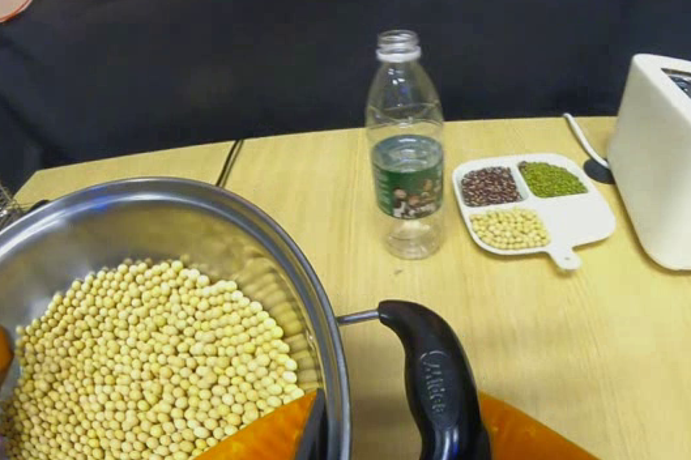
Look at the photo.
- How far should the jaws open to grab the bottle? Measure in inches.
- approx. 2.1 inches
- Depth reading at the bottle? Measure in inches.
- approx. 11.3 inches
